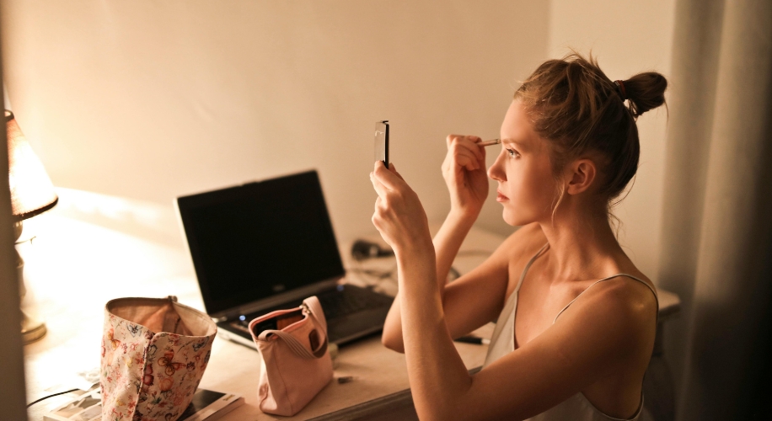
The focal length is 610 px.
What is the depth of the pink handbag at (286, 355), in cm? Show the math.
Opposite edges: (290, 308), (290, 416)
Actual size ~ 16.8 cm
Size in pixels = 416 - 308 = 108 px
Depth = focal length * actual size / size in pixels = 610 * 16.8 / 108 = 94.9 cm
